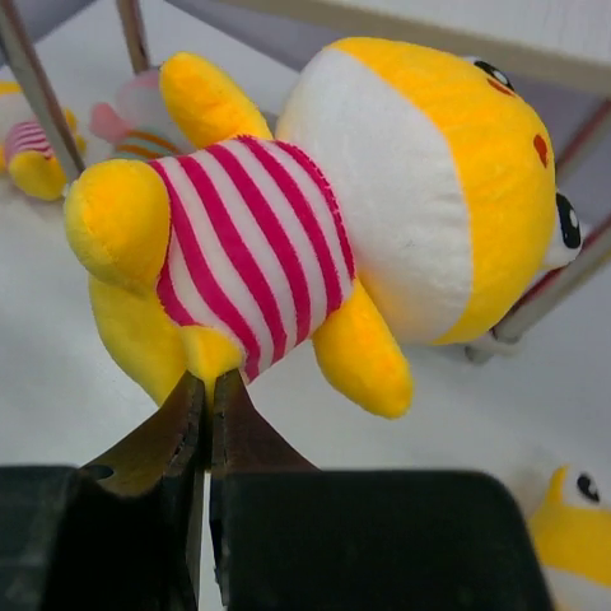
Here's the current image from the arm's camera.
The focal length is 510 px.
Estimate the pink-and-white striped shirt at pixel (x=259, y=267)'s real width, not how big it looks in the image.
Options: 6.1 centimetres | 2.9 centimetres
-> 6.1 centimetres
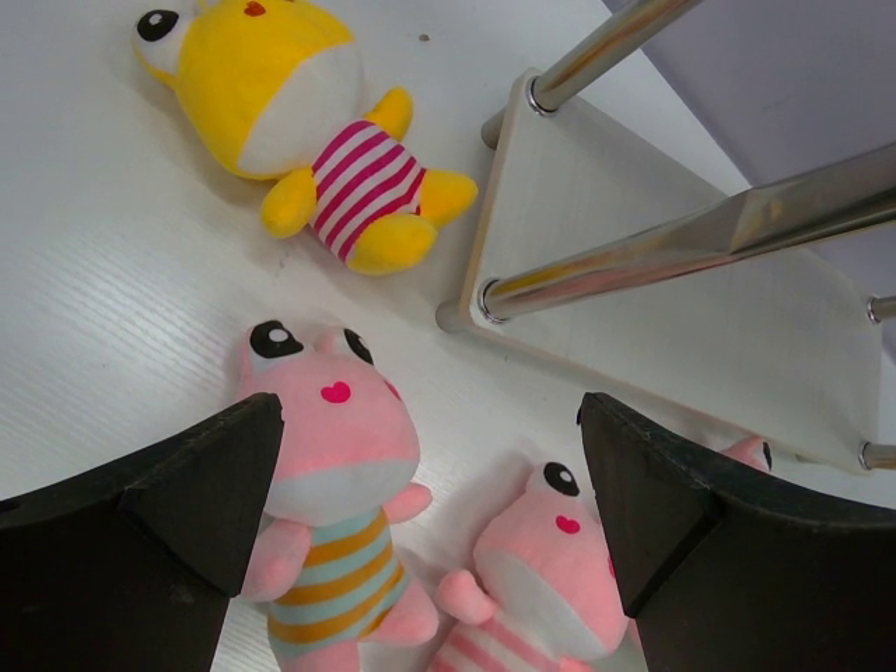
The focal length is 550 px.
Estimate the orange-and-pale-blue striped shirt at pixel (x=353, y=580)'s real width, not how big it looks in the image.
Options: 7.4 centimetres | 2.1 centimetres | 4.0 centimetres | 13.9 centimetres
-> 7.4 centimetres
